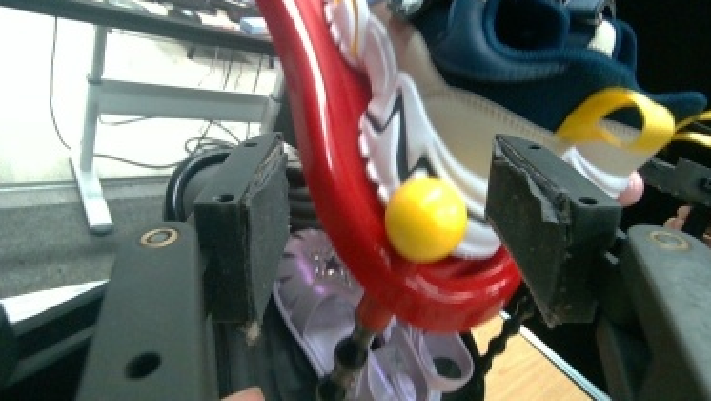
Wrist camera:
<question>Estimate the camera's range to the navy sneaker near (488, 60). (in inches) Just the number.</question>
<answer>6.3</answer>
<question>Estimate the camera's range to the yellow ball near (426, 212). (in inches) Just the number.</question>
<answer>6.0</answer>
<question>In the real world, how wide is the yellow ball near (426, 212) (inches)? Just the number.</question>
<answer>1.2</answer>
